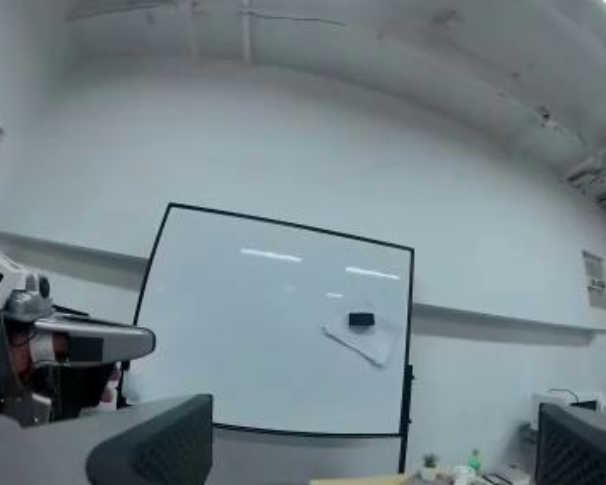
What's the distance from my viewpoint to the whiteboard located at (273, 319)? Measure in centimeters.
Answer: 105.6 centimeters
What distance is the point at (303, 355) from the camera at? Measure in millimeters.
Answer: 1003 millimeters
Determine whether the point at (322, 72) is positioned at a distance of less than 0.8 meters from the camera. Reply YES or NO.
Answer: NO
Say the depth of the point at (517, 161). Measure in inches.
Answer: 77.1 inches
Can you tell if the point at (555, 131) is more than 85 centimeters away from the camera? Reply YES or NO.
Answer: YES
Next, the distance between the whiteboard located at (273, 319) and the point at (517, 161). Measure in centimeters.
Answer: 262.2 centimeters
